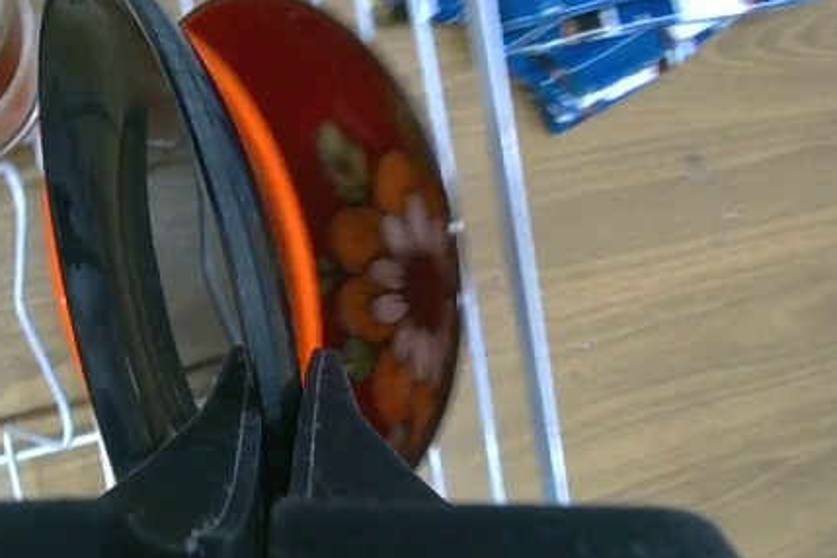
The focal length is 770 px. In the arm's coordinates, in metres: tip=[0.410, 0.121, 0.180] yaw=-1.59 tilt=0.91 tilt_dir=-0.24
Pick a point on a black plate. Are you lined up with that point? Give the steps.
Black plate: at (131, 244)
Where the gripper would land if lowered vertically: (198, 322)
Gap right in the image ≈ -0.029 m
Gap up in the image ≈ 0.026 m
Image right, in the arm's axes = (cos(yaw), sin(yaw)) = (cos(-1.59), sin(-1.59)) = (-0.019, -1.000)
Image up, in the arm's axes = (-sin(yaw), cos(yaw)) = (1.000, -0.019)
Move = gap right × image right + gap up × image up = -0.029 × (-0.019, -1.000) + 0.026 × (1.000, -0.019) = (0.027, 0.029) m
Target = tip + move = (0.410, 0.121) + (0.027, 0.029) = (0.437, 0.150) m
Distance to move = √(0.027² + 0.029²) = 0.040 m
Lined up (within 0.02 m)? 0.040 ≥ 0.02, so no
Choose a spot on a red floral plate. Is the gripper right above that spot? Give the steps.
Red floral plate: at (375, 215)
Where the gripper would land if lowered vertically: (198, 322)
Gap right in the image ≈ 0.029 m
Gap up in the image ≈ 0.033 m
Image right, in the arm's axes = (cos(yaw), sin(yaw)) = (cos(-1.59), sin(-1.59)) = (-0.019, -1.000)
Image up, in the arm's axes = (-sin(yaw), cos(yaw)) = (1.000, -0.019)
Move = gap right × image right + gap up × image up = 0.029 × (-0.019, -1.000) + 0.033 × (1.000, -0.019) = (0.032, -0.030) m
Target = tip + move = (0.410, 0.121) + (0.032, -0.030) = (0.442, 0.091) m
Distance to move = √(0.032² + (-0.030)²) = 0.044 m
Lined up (within 0.02 m)? 0.044 ≥ 0.02, so no
